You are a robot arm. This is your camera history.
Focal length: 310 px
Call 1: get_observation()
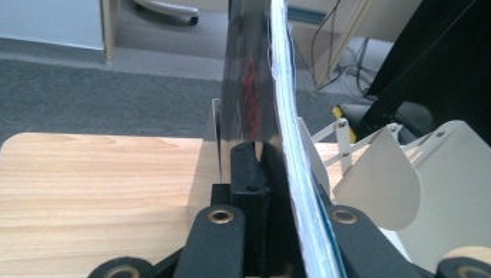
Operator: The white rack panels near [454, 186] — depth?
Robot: 371 millimeters
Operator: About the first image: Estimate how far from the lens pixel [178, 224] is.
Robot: 361 millimeters
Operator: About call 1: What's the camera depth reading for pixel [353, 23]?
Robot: 1579 millimeters
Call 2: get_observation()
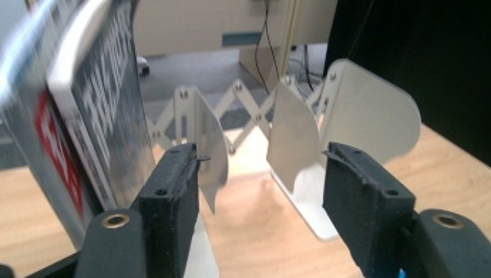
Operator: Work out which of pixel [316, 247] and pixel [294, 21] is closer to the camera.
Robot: pixel [316, 247]
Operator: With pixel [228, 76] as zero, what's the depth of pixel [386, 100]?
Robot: -1715 millimeters
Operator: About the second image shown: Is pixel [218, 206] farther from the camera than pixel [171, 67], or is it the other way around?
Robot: pixel [171, 67]
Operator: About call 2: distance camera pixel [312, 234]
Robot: 389 millimeters
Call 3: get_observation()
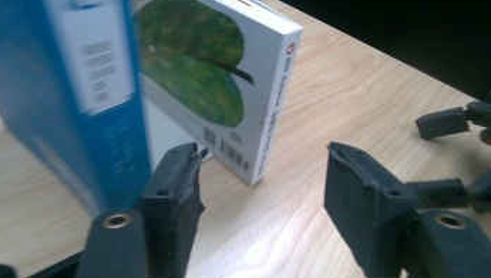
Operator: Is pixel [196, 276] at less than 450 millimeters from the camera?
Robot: yes
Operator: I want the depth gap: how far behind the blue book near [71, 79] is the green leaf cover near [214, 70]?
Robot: 114 millimeters
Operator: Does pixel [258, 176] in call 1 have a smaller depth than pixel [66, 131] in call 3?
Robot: yes
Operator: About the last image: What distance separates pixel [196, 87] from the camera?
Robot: 237 millimeters
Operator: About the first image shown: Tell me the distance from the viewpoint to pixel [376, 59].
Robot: 2030 millimeters
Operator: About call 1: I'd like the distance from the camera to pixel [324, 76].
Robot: 1812 millimeters
